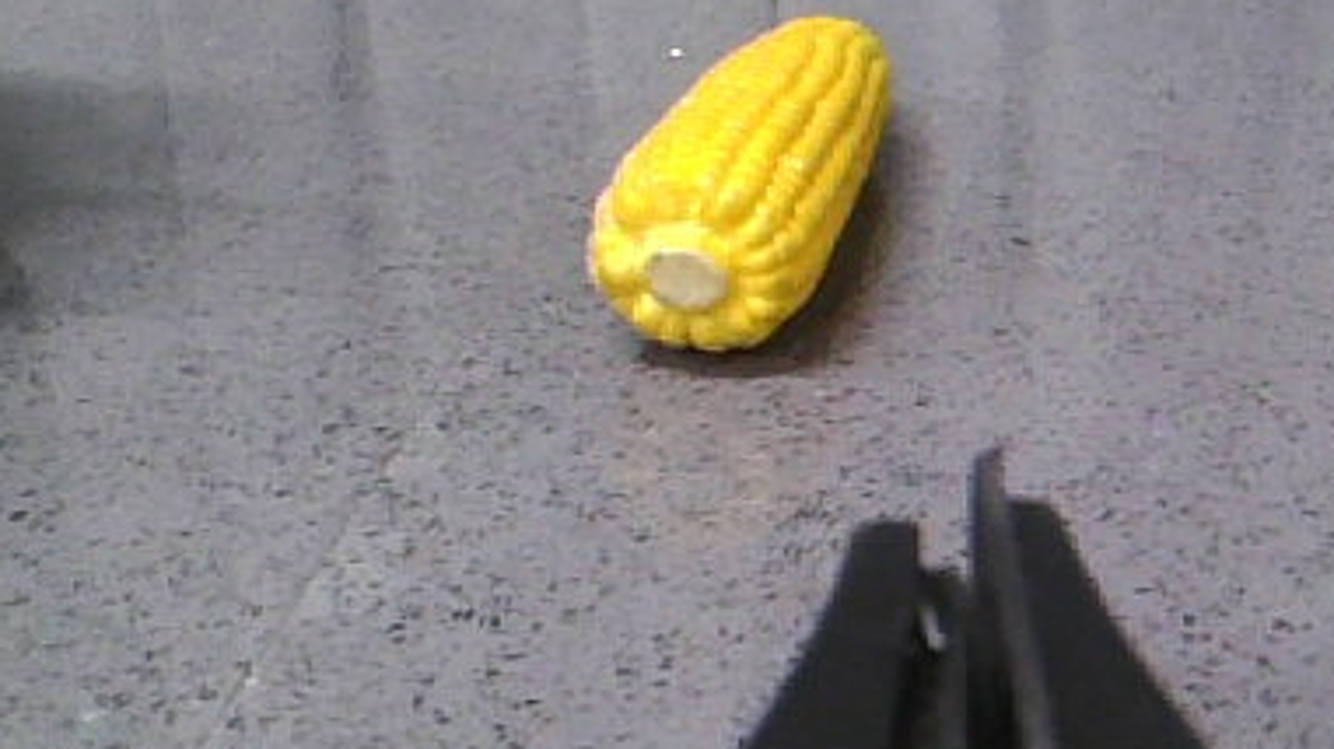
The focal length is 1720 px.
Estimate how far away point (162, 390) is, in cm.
36.3
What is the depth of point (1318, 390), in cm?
36.3
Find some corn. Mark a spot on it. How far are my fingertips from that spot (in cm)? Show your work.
Where the fingertips would meet: at (971, 645), depth: about 11.7 cm
Corn: at (723, 211), depth: about 35.8 cm
Ahead = object depth - fingertip depth = 35.8 - 11.7 = 24.1 cm
Right of the fingertips: about -4.5 cm
Down from the fingertips: about -2.4 cm
Distance = sqrt(ahead^2 + right^2 + down^2) = sqrt(24.1^2 + (-4.5)^2 + (-2.4)^2) = 24.6 cm
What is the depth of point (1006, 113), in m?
0.531
